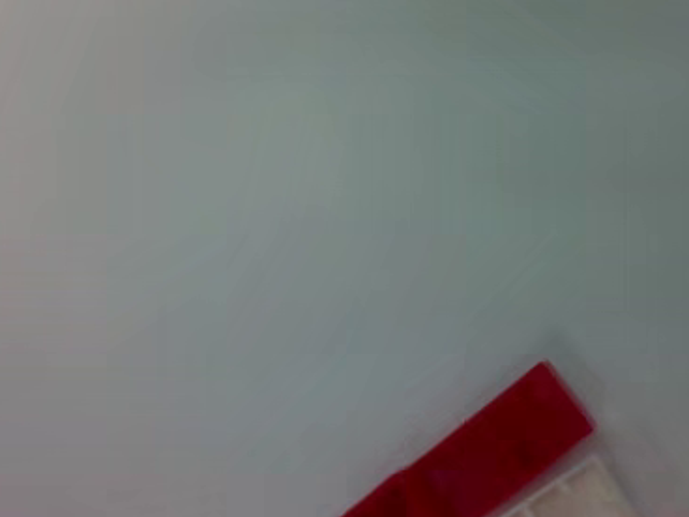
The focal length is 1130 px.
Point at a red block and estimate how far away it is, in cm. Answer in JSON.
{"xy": [523, 433], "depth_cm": 21.1}
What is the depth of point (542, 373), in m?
0.21
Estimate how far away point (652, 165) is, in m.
0.23
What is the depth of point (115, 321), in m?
0.22
